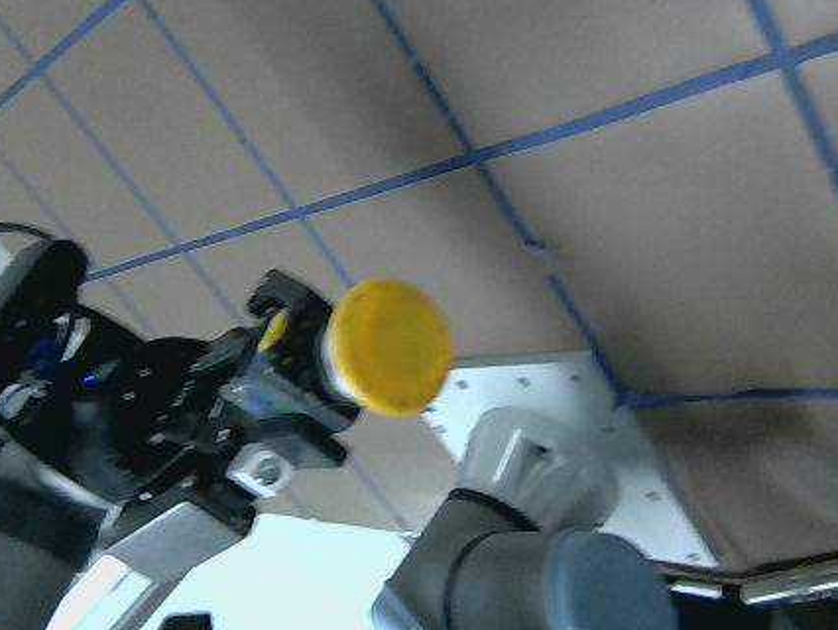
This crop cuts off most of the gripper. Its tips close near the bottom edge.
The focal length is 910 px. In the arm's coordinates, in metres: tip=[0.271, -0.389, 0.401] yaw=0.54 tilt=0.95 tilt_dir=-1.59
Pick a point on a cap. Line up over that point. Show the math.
Cap: at (392, 347)
Where the gripper would land: above the image
Gap right in the image ≈ -0.106 m
Gap up in the image ≈ -0.115 m
Image right, in the arm's axes = (cos(yaw), sin(yaw)) = (cos(0.54), sin(0.54)) = (0.858, 0.514)
Image up, in the arm's axes = (-sin(yaw), cos(yaw)) = (-0.514, 0.858)
Move = gap right * image right + gap up * image up = -0.106 * (0.858, 0.514) + (-0.115) * (-0.514, 0.858) = (-0.032, -0.153) m
Target = tip + move = (0.271, -0.389) + (-0.032, -0.153) = (0.239, -0.542) m
Distance to move = sqrt((-0.032)^2 + (-0.153)^2) = 0.156 m
Lined up before moving (within 0.02 m)? 0.156 >= 0.02, so no
